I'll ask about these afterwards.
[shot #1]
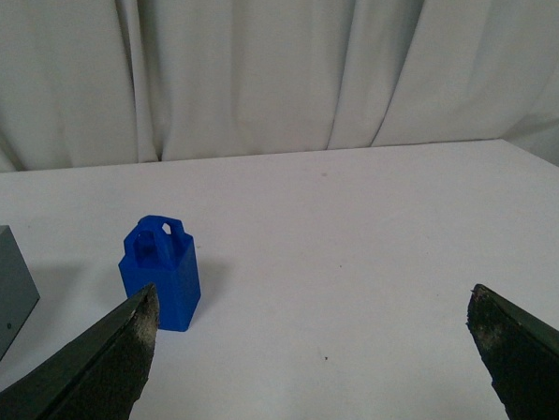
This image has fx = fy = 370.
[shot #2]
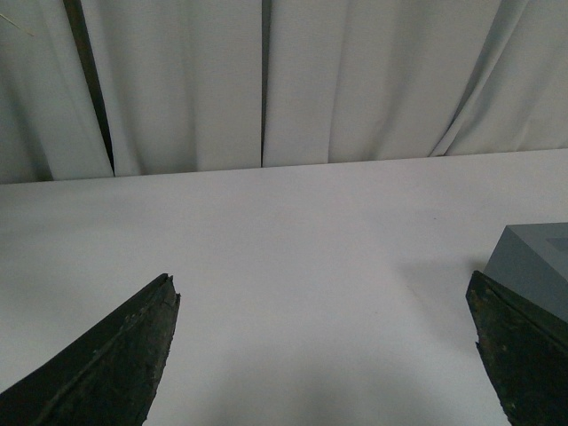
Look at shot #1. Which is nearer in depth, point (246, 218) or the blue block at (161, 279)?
the blue block at (161, 279)
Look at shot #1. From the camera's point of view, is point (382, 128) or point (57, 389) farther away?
point (382, 128)
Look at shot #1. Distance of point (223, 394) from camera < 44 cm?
yes
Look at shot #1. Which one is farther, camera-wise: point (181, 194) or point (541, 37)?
point (541, 37)
